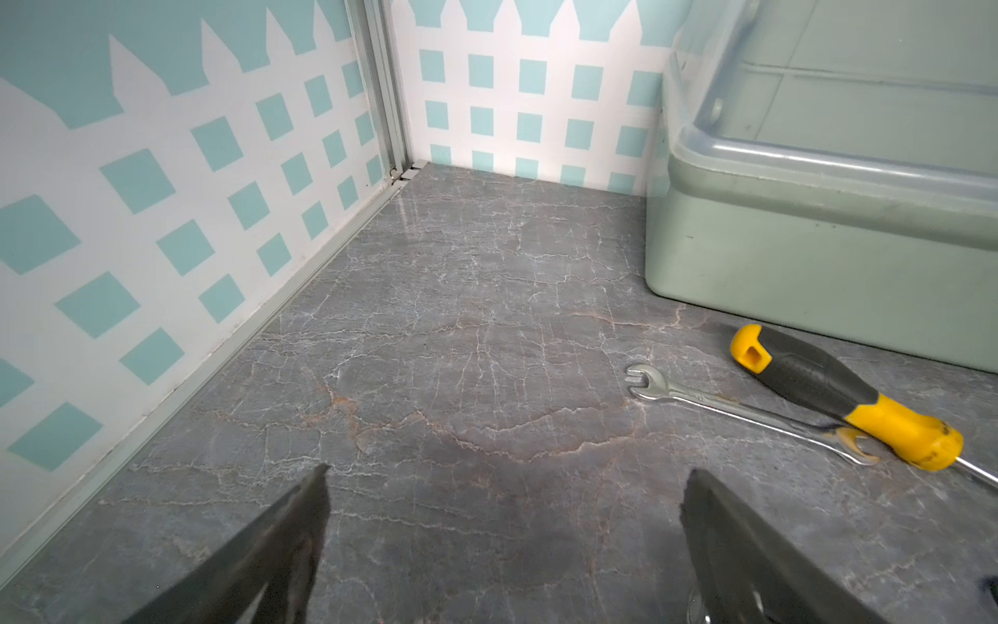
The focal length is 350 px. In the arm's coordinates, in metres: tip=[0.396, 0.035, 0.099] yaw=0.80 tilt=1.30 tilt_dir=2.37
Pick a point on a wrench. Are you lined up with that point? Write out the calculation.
Wrench: at (729, 407)
Where the gripper would land, going straight down: (502, 579)
Error right in the picture ≈ 0.135 m
Error up in the picture ≈ 0.077 m
Picture right, in the arm's axes = (cos(yaw), sin(yaw)) = (cos(0.80), sin(0.80)) = (0.697, 0.717)
Picture up, in the arm's axes = (-sin(yaw), cos(yaw)) = (-0.717, 0.697)
Move = error right × picture right + error up × picture up = 0.135 × (0.697, 0.717) + 0.077 × (-0.717, 0.697) = (0.039, 0.150) m
Target = tip + move = (0.396, 0.035) + (0.039, 0.150) = (0.435, 0.185) m
Distance to move = √(0.039² + 0.150²) = 0.155 m
Lined up (within 0.02 m)? 0.155 ≥ 0.02, so no
